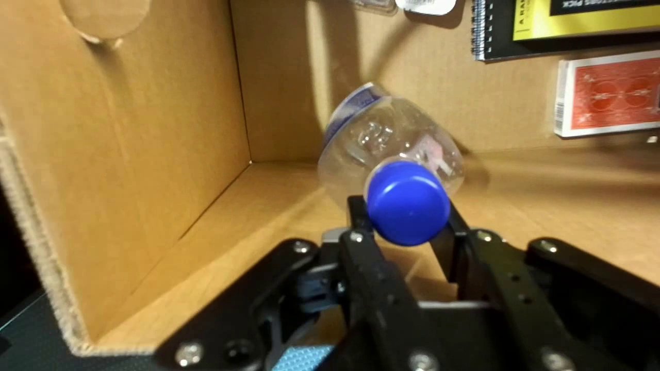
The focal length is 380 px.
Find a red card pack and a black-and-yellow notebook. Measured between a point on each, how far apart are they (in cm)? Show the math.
Red card pack: at (613, 95), depth ~ 32.5 cm
Black-and-yellow notebook: at (577, 26), depth ~ 28.6 cm
Offset in the image plane ~ 7.1 cm
Depth offset = 32.5 - 28.6 = 3.9 cm
Total distance = sqrt(offset in the image plane**2 + depth offset**2) = sqrt(7.1**2 + 3.9**2) = 8.1 cm
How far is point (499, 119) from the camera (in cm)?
35.2
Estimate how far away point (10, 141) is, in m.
0.108
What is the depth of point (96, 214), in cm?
14.1
